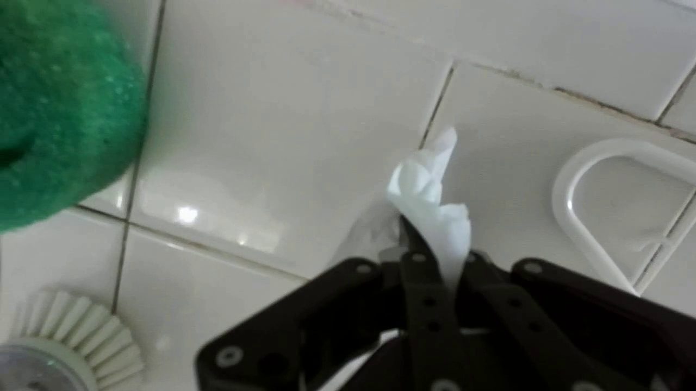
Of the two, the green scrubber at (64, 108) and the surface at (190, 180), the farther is the surface at (190, 180).
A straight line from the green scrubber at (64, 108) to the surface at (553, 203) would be 18.2 cm long.
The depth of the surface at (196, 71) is 15.7 cm.
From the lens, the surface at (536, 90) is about 15.2 cm away.
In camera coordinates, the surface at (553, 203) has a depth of 16.5 cm.
